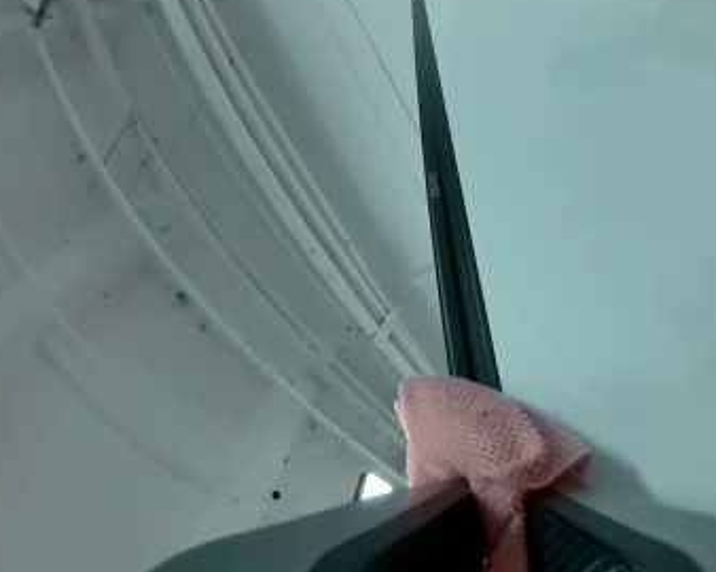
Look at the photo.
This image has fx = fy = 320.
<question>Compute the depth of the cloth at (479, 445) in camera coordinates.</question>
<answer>Around 8.6cm.</answer>
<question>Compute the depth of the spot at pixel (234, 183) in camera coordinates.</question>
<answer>Around 208.4cm.</answer>
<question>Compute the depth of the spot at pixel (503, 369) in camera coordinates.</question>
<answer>Around 10.8cm.</answer>
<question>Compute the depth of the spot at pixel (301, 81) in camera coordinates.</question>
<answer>Around 186.3cm.</answer>
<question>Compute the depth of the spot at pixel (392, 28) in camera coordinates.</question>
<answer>Around 150.2cm.</answer>
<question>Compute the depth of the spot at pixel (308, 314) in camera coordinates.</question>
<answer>Around 244.4cm.</answer>
